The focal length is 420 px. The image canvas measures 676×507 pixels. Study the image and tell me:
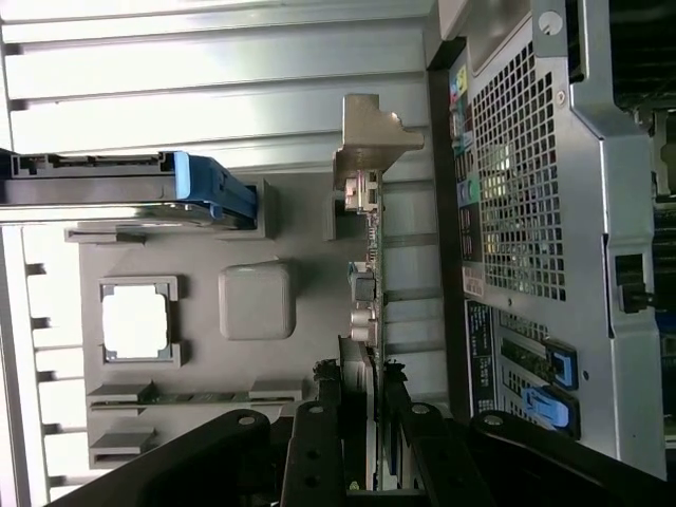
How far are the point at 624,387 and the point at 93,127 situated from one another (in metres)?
0.347

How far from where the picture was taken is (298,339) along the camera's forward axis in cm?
29.9

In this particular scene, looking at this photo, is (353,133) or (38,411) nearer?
(353,133)

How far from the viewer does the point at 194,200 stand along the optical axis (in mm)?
150

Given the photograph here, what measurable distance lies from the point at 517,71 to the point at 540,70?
0.022 m

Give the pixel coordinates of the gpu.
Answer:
[370,274]

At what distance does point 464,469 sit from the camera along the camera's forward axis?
3.09 inches

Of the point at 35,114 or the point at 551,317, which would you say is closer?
the point at 551,317

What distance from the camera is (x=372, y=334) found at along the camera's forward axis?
15.0 cm

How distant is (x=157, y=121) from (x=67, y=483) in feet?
0.911

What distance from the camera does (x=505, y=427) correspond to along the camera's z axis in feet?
0.326

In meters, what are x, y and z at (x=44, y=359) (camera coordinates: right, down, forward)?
(-0.216, 0.075, 0.303)

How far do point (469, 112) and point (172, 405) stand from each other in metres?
0.268

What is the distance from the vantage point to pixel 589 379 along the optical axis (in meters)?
0.152

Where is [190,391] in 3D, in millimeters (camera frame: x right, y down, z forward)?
(-105, 96, 298)

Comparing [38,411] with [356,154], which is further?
[38,411]

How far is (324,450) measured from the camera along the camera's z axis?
87 millimetres

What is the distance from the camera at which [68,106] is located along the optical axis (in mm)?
299
